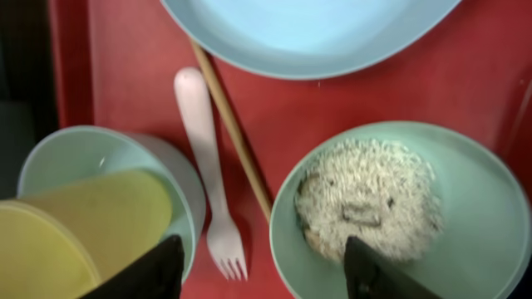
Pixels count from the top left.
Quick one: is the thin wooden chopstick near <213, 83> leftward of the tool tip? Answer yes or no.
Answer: yes
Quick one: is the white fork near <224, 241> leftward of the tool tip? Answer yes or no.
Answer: yes
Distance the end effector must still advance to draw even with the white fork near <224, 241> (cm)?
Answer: 7.5 centimeters
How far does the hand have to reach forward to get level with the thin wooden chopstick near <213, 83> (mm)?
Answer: 98 millimeters
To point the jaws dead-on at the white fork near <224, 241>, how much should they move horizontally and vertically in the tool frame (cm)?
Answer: left 2.8 centimeters, down 6.8 centimeters
